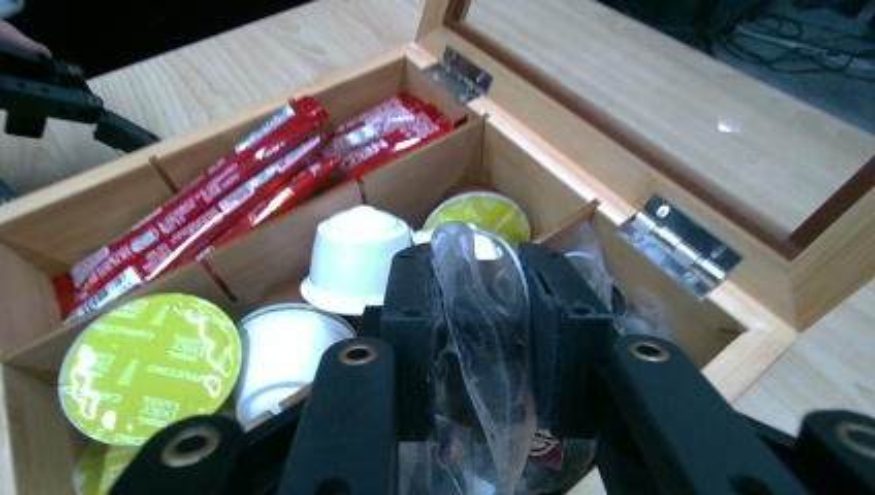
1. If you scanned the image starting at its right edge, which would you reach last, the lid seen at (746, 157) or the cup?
the cup
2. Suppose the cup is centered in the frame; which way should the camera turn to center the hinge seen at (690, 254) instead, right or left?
right
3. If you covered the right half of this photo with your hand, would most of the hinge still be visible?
no
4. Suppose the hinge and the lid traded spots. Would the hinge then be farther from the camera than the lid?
yes
